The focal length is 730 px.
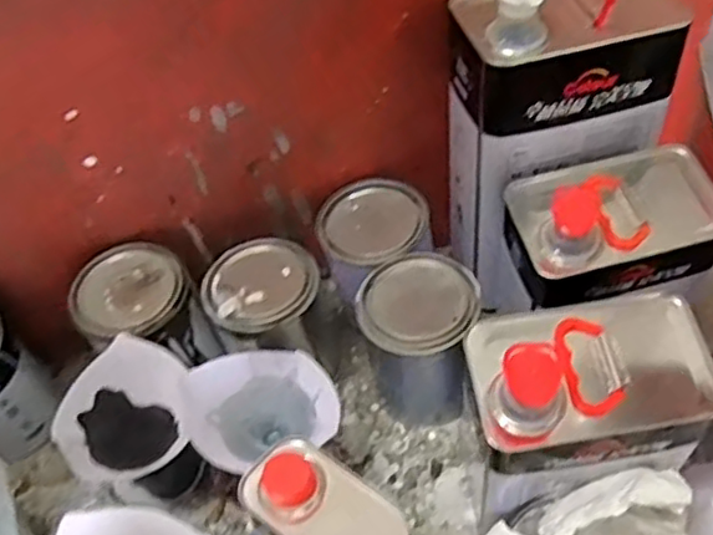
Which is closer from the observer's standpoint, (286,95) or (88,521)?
(88,521)

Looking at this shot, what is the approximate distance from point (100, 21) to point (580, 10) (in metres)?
0.367

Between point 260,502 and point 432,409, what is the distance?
0.263m

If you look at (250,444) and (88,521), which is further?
(250,444)

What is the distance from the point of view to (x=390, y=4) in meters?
0.625

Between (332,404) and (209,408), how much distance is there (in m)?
0.104

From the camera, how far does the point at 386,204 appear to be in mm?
728

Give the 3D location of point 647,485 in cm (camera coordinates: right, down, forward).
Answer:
(20.6, 15.4, 48.5)

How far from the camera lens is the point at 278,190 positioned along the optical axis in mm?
729

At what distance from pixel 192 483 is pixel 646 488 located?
0.407 metres

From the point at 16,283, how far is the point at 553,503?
1.796 ft

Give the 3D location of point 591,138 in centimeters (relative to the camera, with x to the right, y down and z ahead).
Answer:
(20.1, -10.8, 62.6)

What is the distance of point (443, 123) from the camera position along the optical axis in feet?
2.338

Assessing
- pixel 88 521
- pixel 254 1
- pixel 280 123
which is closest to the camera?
pixel 88 521

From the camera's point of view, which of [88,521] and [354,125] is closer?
[88,521]

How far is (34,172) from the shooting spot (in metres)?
0.641

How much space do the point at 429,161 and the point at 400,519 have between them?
404 millimetres

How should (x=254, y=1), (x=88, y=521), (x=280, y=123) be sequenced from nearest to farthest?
1. (x=88, y=521)
2. (x=254, y=1)
3. (x=280, y=123)

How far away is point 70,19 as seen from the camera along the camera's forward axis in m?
0.568

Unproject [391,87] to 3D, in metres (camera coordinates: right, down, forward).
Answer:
(0.033, -0.157, 0.679)

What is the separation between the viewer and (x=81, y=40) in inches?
22.81

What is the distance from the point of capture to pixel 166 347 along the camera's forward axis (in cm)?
66.2

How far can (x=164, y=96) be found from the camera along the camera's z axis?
63.3cm
